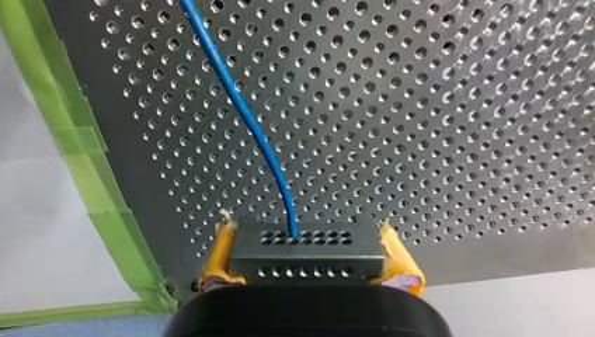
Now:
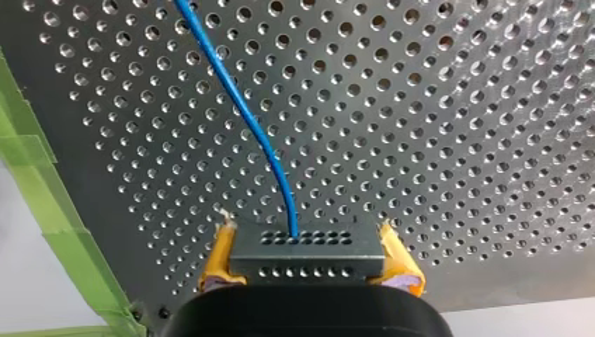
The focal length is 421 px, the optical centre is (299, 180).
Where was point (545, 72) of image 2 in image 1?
[532, 72]
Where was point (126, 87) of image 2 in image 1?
[174, 86]
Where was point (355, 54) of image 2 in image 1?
[371, 56]
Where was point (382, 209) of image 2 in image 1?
[391, 192]
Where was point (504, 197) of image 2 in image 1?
[498, 180]
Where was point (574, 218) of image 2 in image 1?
[559, 198]
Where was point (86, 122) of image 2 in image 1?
[136, 116]
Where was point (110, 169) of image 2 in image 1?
[154, 157]
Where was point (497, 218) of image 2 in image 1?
[491, 199]
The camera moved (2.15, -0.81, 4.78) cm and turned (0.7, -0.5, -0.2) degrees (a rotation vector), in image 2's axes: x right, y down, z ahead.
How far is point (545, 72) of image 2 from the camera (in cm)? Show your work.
Same point in image 1: (532, 72)
Lens distortion: small
With the camera's turn undone = (532, 72) rotated by (-0.7, 0.5, 0.2) degrees = (536, 78)
Shift in x = 536 - 545 = -9 px, too small to triangulate
Estimated depth: about 27.6 cm
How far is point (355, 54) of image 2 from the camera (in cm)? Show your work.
Same point in image 1: (371, 56)
Lens distortion: small
With the camera's turn undone = (371, 56) rotated by (-0.7, 0.5, 0.2) degrees = (375, 62)
Shift in x = 375 - 355 = 20 px
Pixels from centre = 375 - 299 = 76 px
Depth = (focal length * move right - pixels from centre * move ahead) / shift = (421 * 2.15 - 76 * 4.78) / 20 = (905.15 - 363.28) / 20 = 541.87 / 20 = 27.1 cm
